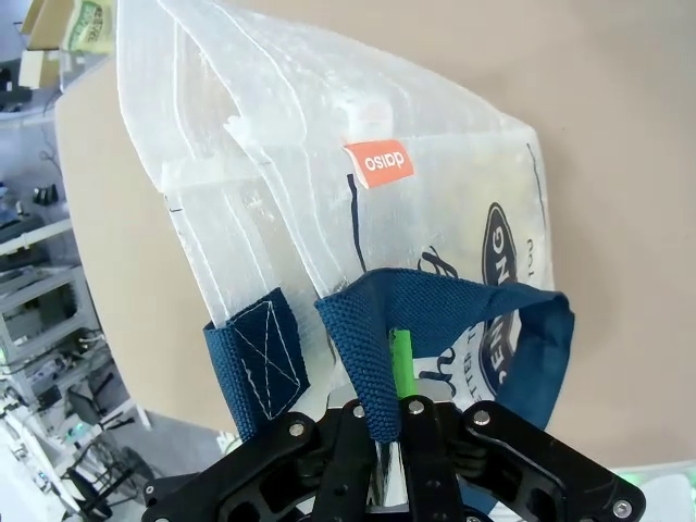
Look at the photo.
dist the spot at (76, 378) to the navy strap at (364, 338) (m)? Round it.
2.2 meters
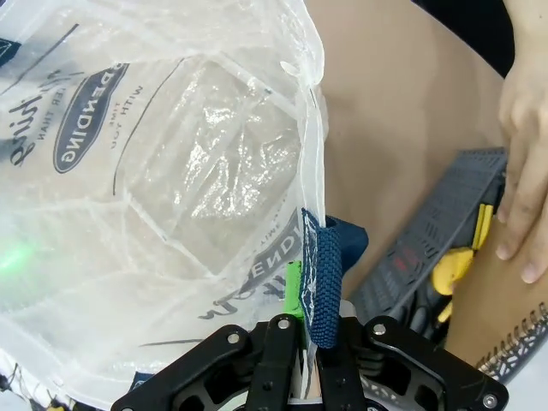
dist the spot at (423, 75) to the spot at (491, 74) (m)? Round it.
0.1 meters
